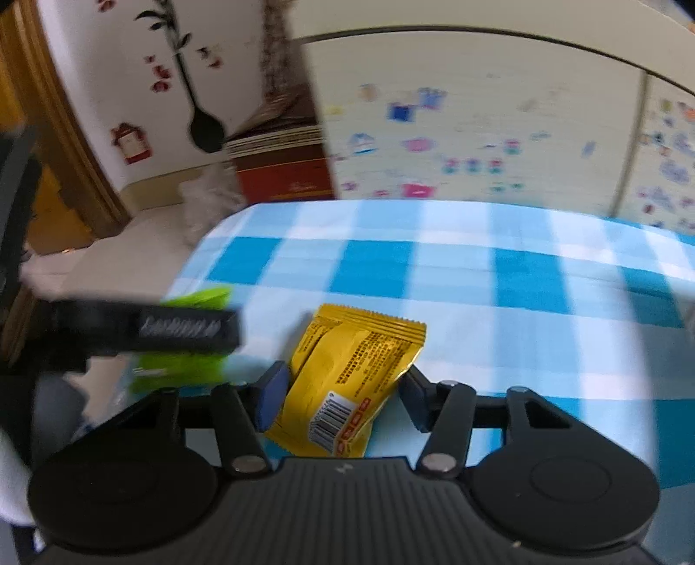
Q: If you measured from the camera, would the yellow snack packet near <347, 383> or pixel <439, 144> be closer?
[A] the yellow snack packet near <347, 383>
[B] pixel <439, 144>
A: A
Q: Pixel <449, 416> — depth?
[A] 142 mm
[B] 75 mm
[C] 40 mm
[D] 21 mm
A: B
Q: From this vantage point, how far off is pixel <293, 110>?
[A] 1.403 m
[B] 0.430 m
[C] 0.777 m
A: B
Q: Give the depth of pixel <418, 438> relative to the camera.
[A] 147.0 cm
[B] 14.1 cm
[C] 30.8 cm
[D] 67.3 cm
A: B
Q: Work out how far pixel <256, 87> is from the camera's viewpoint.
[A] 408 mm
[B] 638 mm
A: B
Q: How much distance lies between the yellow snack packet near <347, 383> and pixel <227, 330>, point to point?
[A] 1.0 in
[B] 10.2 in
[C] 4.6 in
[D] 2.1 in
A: D
